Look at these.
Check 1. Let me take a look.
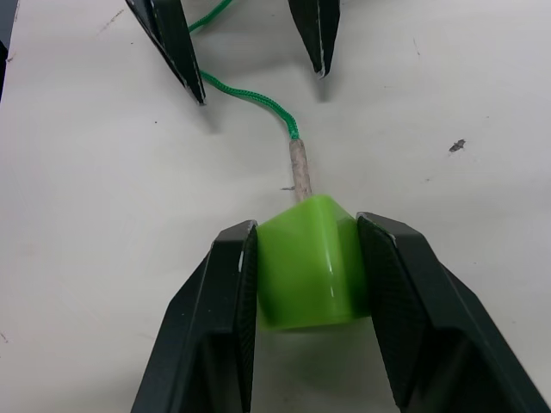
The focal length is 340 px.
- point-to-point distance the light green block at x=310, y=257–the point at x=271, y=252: 1.3 centimetres
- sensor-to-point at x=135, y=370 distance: 8.8 centimetres
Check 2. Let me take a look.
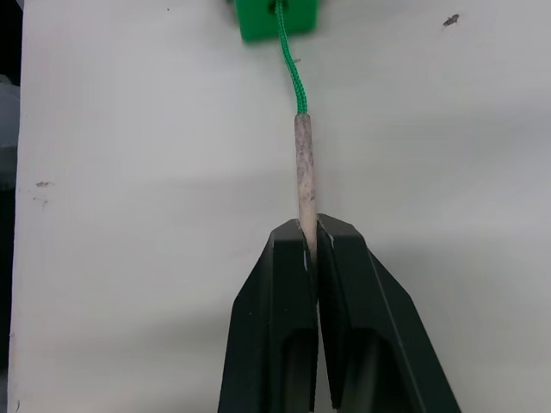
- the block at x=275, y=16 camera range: 11.5 centimetres
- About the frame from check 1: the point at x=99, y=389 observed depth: 8.6 centimetres
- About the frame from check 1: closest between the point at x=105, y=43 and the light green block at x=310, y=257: the light green block at x=310, y=257
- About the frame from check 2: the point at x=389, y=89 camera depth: 11.3 centimetres
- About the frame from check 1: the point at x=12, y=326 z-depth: 9.3 centimetres
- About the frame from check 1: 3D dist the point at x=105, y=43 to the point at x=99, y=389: 13.0 centimetres
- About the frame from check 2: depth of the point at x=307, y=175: 9.8 centimetres
